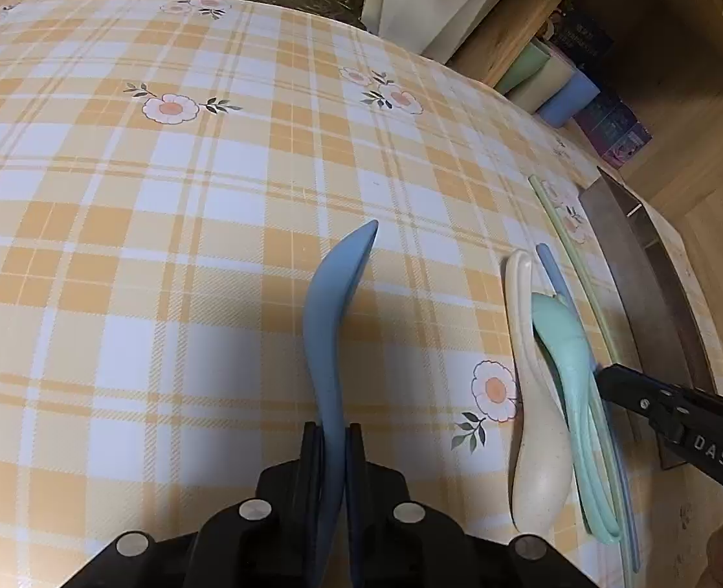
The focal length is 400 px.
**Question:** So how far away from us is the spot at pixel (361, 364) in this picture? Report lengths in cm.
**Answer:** ~14.9 centimetres

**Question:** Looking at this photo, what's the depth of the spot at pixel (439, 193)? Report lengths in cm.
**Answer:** ~23.3 centimetres

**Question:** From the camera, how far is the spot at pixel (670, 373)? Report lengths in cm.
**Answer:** ~22.9 centimetres

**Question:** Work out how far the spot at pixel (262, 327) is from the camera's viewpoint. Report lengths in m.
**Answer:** ~0.139 metres

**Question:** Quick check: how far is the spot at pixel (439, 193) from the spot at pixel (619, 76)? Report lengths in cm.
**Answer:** ~76.4 centimetres

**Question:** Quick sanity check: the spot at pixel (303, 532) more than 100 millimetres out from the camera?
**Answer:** no

